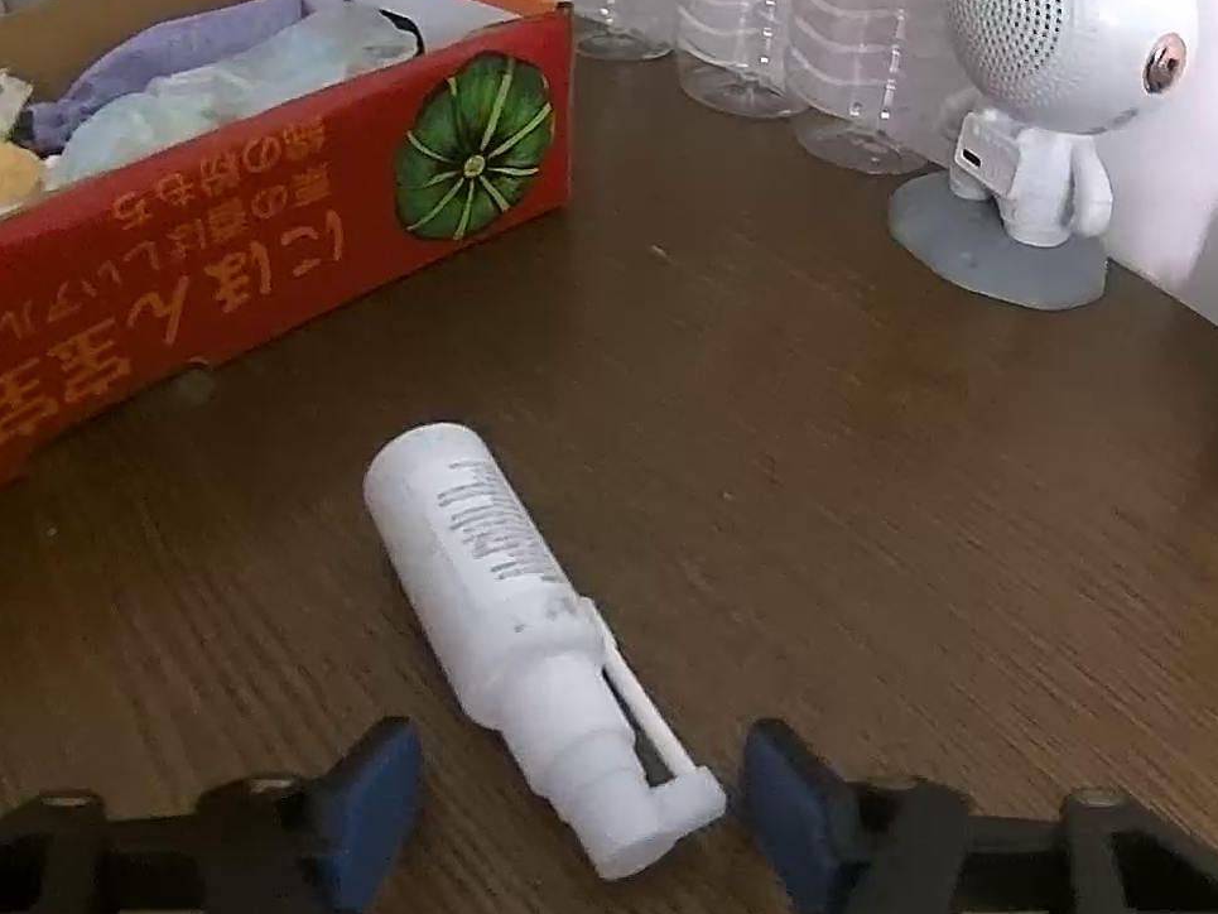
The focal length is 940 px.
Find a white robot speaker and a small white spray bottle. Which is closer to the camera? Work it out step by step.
White robot speaker: pixel (1072, 17), depth ~ 21.2 cm
Small white spray bottle: pixel (532, 660), depth ~ 16.1 cm
Comparison: 16.1 < 21.2
Closer: small white spray bottle
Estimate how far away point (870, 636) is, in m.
0.19
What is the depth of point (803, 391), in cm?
24.8
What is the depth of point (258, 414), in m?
0.24
